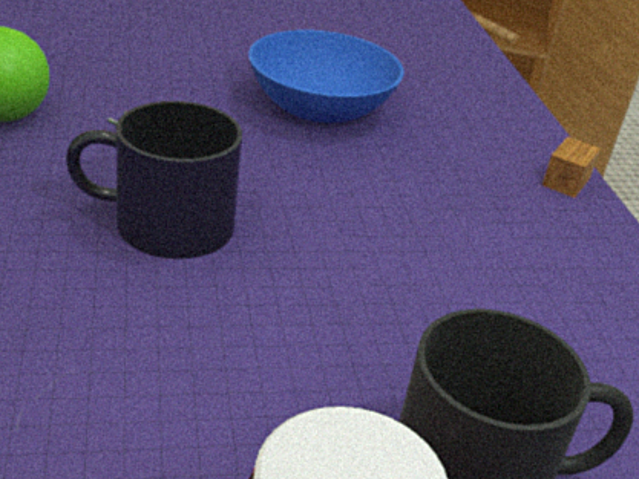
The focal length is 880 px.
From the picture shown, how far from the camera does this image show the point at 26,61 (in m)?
0.71

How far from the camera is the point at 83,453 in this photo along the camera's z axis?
47.0cm

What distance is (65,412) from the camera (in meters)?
0.49

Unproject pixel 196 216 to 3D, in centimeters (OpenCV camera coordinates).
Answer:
(-8.4, -1.6, 60.2)

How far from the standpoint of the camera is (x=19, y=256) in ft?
1.97

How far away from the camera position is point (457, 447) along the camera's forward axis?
41.1 cm

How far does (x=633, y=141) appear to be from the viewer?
256.9 centimetres

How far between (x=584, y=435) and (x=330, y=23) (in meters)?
0.63

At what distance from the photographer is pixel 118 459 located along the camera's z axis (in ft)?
1.54

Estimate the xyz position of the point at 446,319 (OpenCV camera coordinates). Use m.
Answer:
(0.065, 0.041, 0.452)

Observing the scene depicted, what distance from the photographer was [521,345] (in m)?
0.47

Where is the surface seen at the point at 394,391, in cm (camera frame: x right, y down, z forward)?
(4.6, 9.3, 53.9)

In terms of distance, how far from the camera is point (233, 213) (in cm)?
63.6
